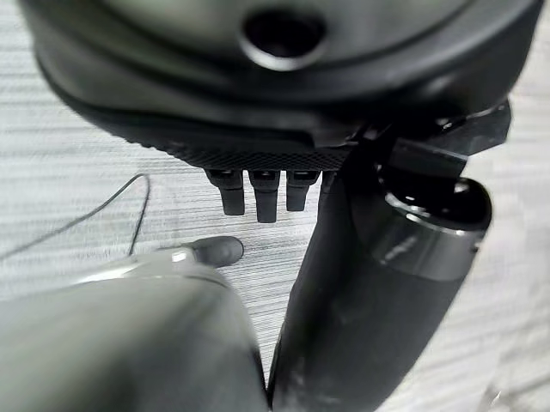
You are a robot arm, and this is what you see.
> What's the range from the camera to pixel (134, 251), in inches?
Roughly 21.5 inches from the viewpoint.
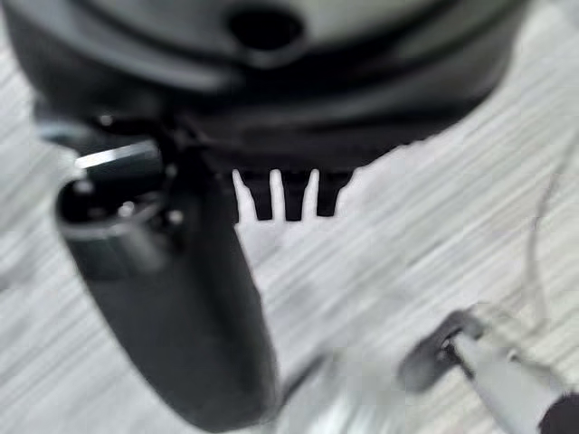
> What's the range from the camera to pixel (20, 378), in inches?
Roughly 26.7 inches from the viewpoint.
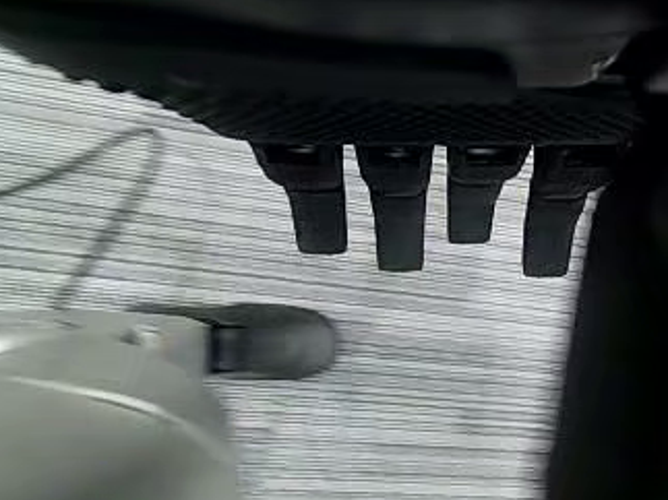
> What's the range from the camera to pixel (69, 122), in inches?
Roughly 23.0 inches from the viewpoint.
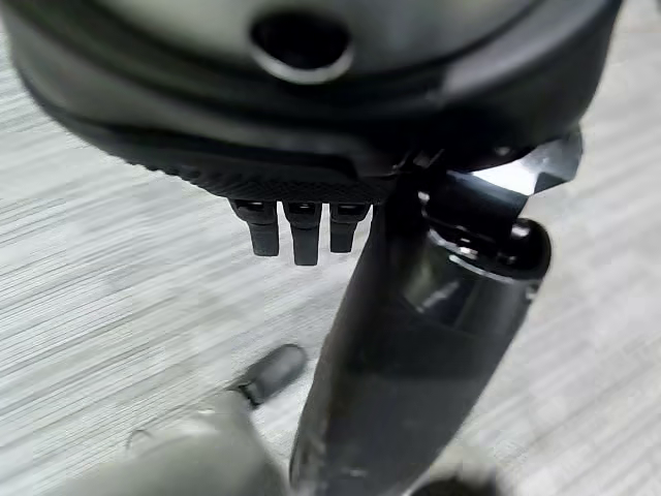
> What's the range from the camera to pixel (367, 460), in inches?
Roughly 6.1 inches from the viewpoint.
